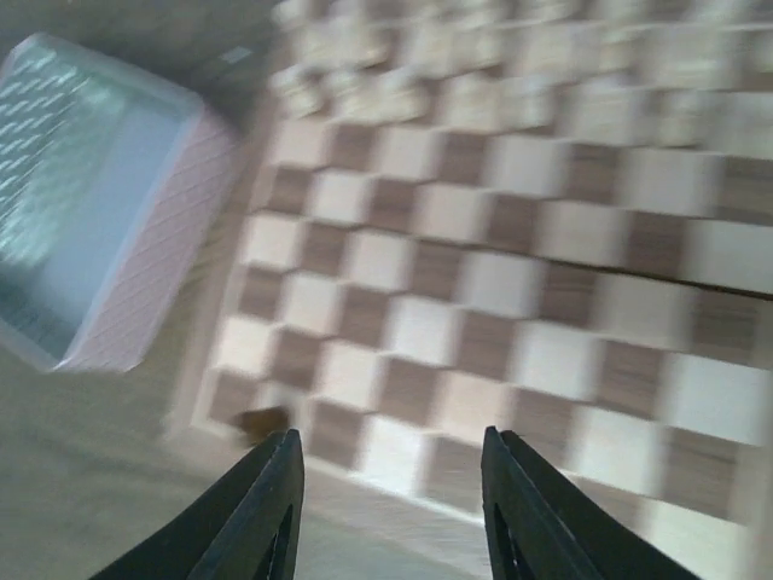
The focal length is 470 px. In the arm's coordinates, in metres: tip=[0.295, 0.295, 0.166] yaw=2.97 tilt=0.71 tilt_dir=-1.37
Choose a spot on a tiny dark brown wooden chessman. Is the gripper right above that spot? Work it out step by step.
Tiny dark brown wooden chessman: pixel (256, 423)
Going straight down, the gripper lands at: (475, 423)
Offset right in the picture ~ -0.112 m
Offset up in the picture ~ -0.003 m
Picture right, in the arm's axes = (cos(yaw), sin(yaw)) = (cos(2.97), sin(2.97)) = (-0.985, 0.171)
Picture up, in the arm's axes = (-sin(yaw), cos(yaw)) = (-0.171, -0.985)
Move = offset right * picture right + offset up * picture up = -0.112 * (-0.985, 0.171) + (-0.003) * (-0.171, -0.985) = (0.111, -0.016) m
Target = tip + move = (0.295, 0.295) + (0.111, -0.016) = (0.406, 0.279) m
Length of the move = sqrt(0.111**2 + (-0.016)**2) = 0.112 m
Lined up (within 0.02 m)? 0.112 >= 0.02, so no
